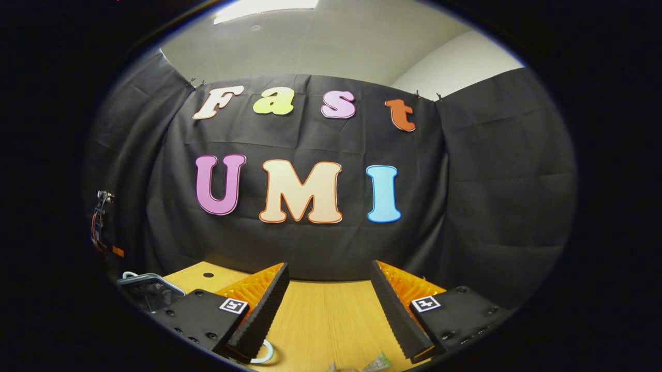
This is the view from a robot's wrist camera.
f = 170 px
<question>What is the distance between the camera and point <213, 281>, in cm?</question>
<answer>about 48.0 centimeters</answer>
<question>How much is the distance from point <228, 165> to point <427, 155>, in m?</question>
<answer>about 1.094 meters</answer>
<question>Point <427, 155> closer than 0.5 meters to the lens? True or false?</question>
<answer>false</answer>
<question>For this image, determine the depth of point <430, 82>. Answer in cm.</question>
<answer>about 114.7 centimeters</answer>
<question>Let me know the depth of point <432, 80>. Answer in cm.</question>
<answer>about 110.4 centimeters</answer>
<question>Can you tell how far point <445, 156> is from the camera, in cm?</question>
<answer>about 90.4 centimeters</answer>
